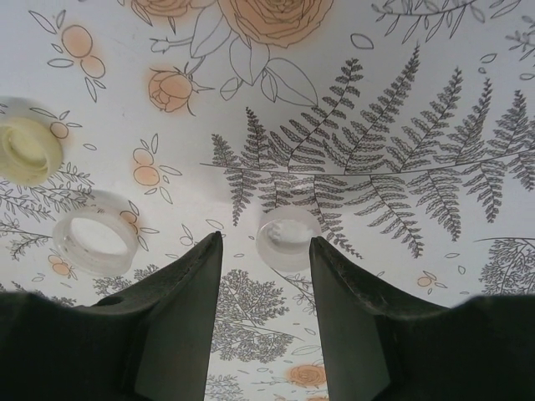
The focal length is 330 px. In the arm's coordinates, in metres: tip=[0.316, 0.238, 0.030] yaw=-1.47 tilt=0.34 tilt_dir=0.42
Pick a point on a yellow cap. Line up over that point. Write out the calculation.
Yellow cap: at (29, 151)
Spot straight below the gripper: (269, 219)
Error right in the image ≈ -0.114 m
Error up in the image ≈ 0.033 m
Image right, in the arm's axes = (cos(yaw), sin(yaw)) = (cos(-1.47), sin(-1.47)) = (0.101, -0.995)
Image up, in the arm's axes = (-sin(yaw), cos(yaw)) = (0.995, 0.101)
Move = error right · image right + error up · image up = -0.114 · (0.101, -0.995) + 0.033 · (0.995, 0.101) = (0.021, 0.117) m
Target = tip + move = (0.316, 0.238) + (0.021, 0.117) = (0.337, 0.355) m
Distance to move = √(0.021² + 0.117²) = 0.119 m
Lined up before moving (within 0.02 m)? 0.119 ≥ 0.02, so no
